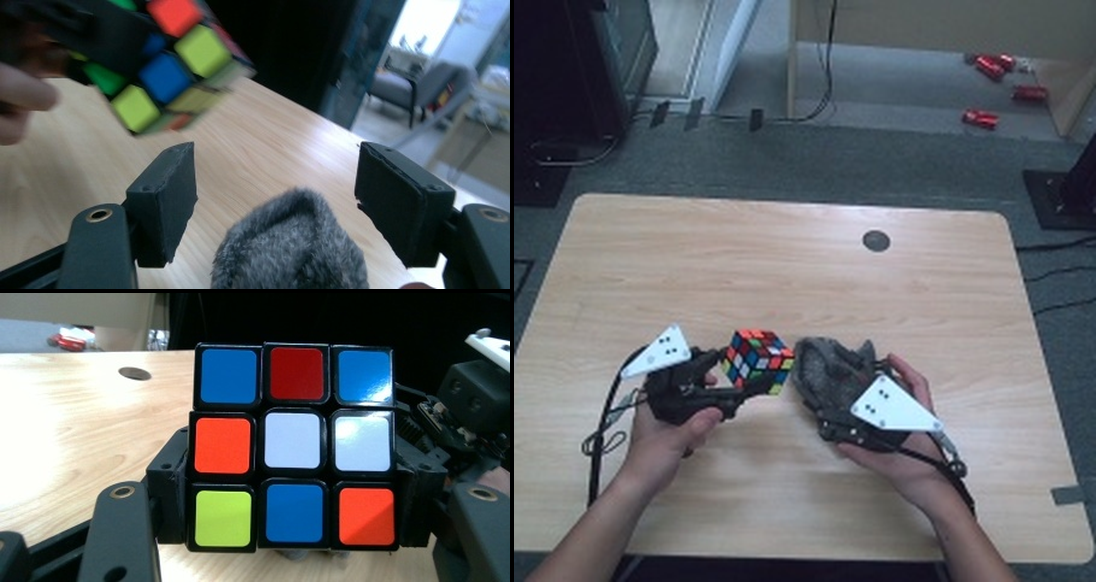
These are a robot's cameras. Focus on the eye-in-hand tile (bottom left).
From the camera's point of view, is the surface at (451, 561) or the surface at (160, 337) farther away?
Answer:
surface at (160, 337)
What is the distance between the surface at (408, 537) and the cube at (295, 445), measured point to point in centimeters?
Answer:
4
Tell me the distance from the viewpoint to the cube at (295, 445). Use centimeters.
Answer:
8
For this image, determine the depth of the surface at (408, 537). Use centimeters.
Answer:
8
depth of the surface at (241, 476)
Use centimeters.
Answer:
8
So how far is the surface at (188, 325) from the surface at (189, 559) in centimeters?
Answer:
144
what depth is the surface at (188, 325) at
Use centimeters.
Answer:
141
